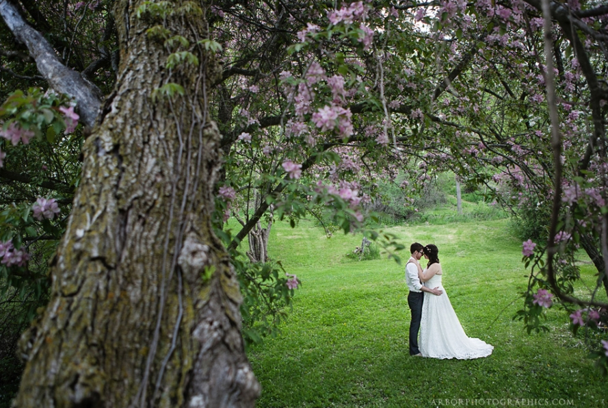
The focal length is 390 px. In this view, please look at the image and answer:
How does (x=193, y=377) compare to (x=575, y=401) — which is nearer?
(x=193, y=377)

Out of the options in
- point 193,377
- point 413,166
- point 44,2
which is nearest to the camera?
point 193,377

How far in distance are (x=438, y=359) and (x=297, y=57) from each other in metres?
4.27

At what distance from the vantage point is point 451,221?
1755cm

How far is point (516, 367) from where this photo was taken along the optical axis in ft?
15.9

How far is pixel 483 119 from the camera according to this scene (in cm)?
381

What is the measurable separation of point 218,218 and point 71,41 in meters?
2.03

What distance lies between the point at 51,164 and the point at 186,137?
335cm

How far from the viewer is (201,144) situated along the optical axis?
4.75 feet

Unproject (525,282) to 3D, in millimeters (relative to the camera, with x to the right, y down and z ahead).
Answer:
(5215, 1843, 9086)

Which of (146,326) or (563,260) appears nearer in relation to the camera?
(146,326)

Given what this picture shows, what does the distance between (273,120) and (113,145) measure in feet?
8.17

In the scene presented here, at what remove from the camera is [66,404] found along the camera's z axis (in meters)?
0.99

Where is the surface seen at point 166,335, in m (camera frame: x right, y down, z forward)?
(-0.41, 0.40, 1.16)

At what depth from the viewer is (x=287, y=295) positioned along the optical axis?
2303mm

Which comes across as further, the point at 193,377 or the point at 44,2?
the point at 44,2

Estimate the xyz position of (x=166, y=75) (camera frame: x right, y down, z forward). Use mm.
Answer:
(-541, -504, 1519)

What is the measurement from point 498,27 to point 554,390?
12.5 ft

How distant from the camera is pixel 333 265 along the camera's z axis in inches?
512

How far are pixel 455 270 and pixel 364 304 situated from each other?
3.94m

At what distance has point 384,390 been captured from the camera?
14.6 ft

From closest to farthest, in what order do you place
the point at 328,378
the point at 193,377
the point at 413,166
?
the point at 193,377 → the point at 328,378 → the point at 413,166

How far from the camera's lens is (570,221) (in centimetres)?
216
